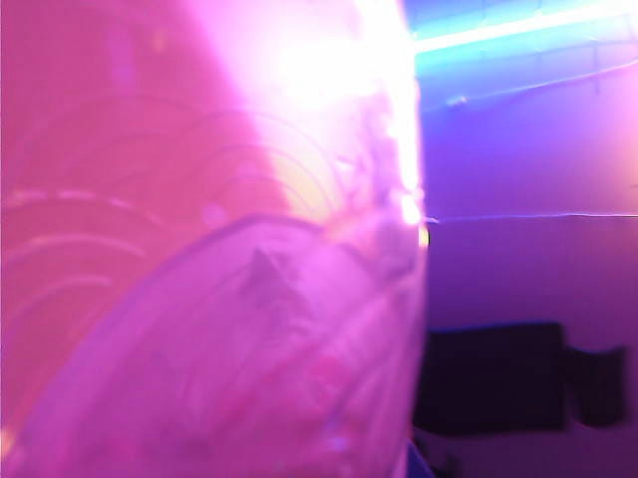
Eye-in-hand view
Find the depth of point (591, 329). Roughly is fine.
162 cm

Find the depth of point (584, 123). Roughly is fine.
148 cm

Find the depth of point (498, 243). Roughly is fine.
167 cm

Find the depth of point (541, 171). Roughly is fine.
157 cm

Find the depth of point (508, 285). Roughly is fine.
169 cm

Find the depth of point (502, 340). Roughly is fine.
137 cm

